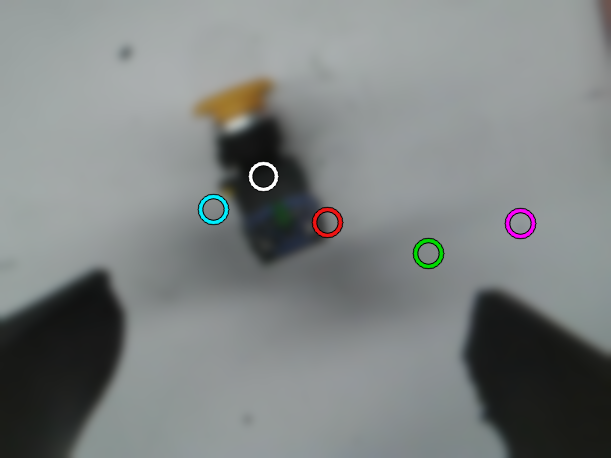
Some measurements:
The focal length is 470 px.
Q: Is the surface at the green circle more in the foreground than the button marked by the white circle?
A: No.
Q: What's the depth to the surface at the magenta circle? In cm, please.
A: 24.2 centimeters.
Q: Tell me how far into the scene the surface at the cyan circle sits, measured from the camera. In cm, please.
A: 22.3 centimeters.
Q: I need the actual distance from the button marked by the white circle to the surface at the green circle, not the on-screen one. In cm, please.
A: 9.7 centimeters.
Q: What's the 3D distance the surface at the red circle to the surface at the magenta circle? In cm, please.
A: 10.0 centimeters.
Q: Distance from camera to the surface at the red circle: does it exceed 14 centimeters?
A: Yes.
